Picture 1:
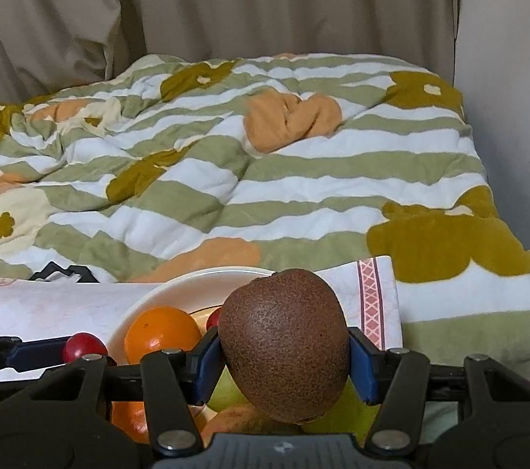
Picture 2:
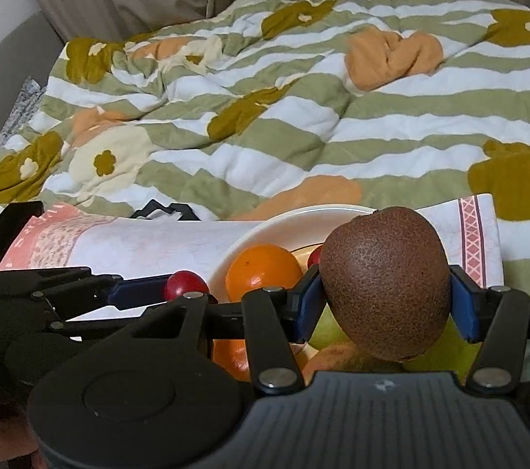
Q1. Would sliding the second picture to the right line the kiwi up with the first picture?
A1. no

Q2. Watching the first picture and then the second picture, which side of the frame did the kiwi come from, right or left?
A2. left

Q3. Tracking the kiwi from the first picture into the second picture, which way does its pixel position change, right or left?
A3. right

